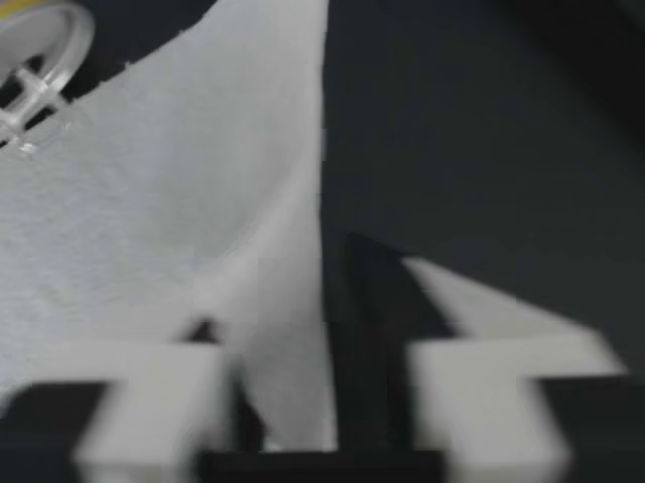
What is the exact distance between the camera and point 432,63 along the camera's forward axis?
22.2 cm

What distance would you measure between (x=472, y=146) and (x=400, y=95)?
3.0 cm

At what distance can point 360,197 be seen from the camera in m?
0.207

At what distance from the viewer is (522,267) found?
21.5 cm

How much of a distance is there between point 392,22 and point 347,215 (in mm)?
71

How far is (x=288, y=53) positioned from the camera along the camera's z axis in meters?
0.202

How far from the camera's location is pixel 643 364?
21.8cm

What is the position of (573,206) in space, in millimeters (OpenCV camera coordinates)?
(89, -15, 224)

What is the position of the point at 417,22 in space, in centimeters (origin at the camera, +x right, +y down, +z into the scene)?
(3.4, -8.0, 22.3)

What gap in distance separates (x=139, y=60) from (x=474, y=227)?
0.119m

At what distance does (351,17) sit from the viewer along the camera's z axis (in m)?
0.217

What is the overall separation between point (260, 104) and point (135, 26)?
4.4 centimetres

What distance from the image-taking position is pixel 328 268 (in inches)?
7.86

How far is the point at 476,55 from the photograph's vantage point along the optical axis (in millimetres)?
226

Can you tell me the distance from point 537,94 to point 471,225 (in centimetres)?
5.7

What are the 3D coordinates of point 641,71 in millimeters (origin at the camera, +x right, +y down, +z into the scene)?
(116, -65, 231)

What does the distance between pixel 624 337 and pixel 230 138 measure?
148mm

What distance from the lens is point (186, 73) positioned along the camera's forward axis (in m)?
0.197
